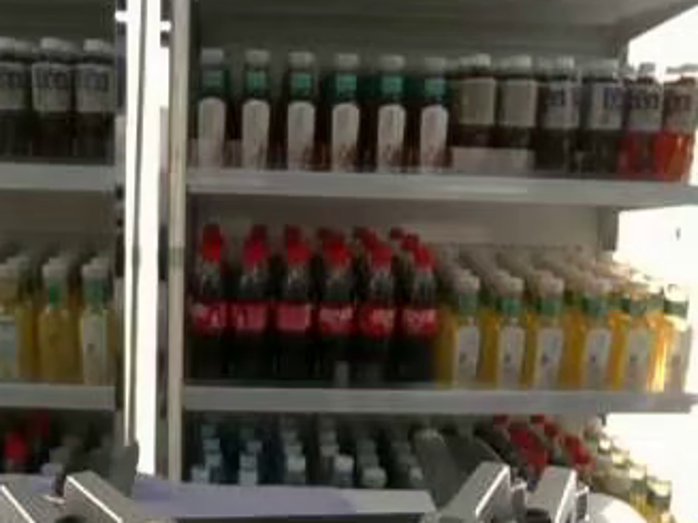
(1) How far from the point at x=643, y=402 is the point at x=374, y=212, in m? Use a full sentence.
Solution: The point at x=374, y=212 and the point at x=643, y=402 sit about 0.61 m from each other.
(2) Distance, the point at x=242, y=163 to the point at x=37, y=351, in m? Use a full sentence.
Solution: Taking depth into account, the point at x=242, y=163 and the point at x=37, y=351 are 0.46 m apart.
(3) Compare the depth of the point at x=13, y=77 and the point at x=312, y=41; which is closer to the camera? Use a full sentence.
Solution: Of the point at x=312, y=41 and the point at x=13, y=77, the one nearer the lens is the point at x=13, y=77.
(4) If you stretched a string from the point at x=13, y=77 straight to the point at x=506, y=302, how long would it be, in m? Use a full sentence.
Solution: distance from the point at x=13, y=77 to the point at x=506, y=302 is roughly 0.88 m
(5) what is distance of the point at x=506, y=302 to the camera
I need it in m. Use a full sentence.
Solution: Looking through the camera, the point at x=506, y=302 is about 1.21 m away.
